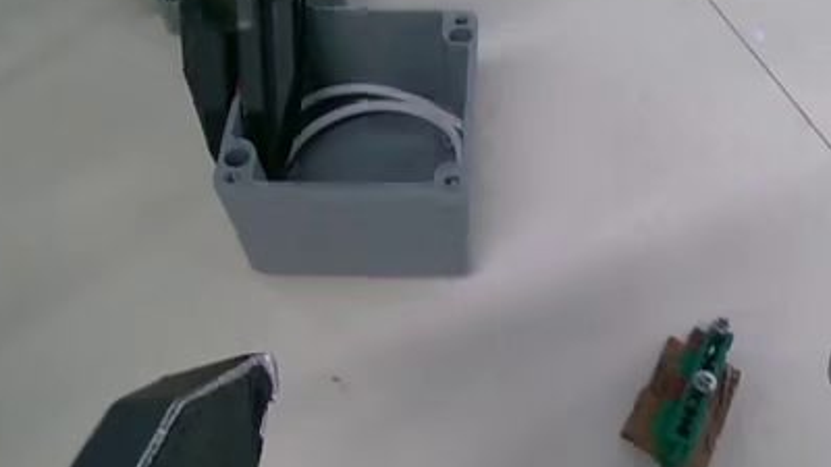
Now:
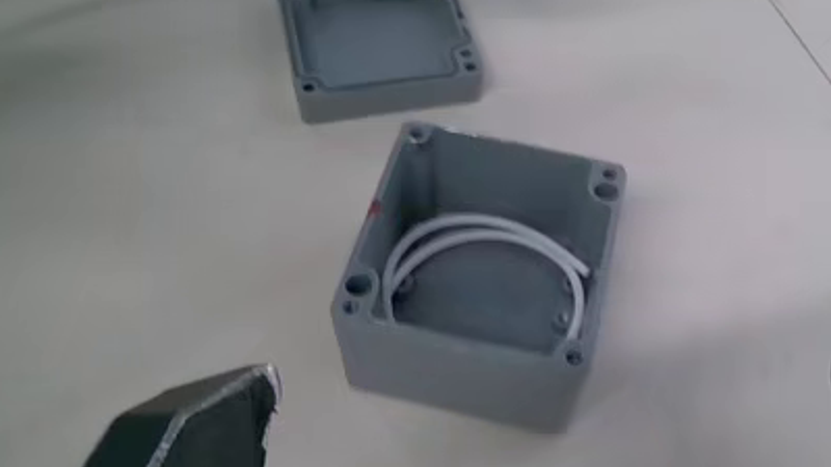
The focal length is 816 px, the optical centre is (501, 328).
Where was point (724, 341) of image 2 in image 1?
[600, 205]
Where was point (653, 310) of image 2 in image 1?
[533, 182]
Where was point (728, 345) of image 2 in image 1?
[604, 208]
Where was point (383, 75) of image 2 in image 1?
out of view
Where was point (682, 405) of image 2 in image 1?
[567, 265]
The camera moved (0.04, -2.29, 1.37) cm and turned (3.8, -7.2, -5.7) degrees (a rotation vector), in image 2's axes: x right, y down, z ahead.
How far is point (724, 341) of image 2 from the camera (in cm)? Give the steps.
Match in image 1: (600, 205)
Lens distortion: small
Corrected for the turn = (600, 205) rotated by (-3.8, 7.2, 5.7) degrees = (714, 273)
Parallax in y = 273 − 341 = -68 px
Pixels from centre = 273 − 328 = -55 px
Depth = (focal length × move down − pixels from centre × move ahead) / parallax = (816 × (-2.29) − (-55) × 1.37) / (-68) = (-1868.64 − (-75.35)) / (-68) = -1793.29 / (-68) = 26.4 cm
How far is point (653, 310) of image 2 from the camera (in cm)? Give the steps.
Match in image 1: (533, 182)
Lens distortion: small
Corrected for the turn = (533, 182) rotated by (-3.8, 7.2, 5.7) degrees = (648, 245)
Parallax in y = 245 − 310 = -65 px
Pixels from centre = 245 − 328 = -83 px
Depth = (focal length × move down − pixels from centre × move ahead) / parallax = (816 × (-2.29) − (-83) × 1.37) / (-65) = (-1868.64 − (-113.71)) / (-65) = -1754.93 / (-65) = 27.0 cm
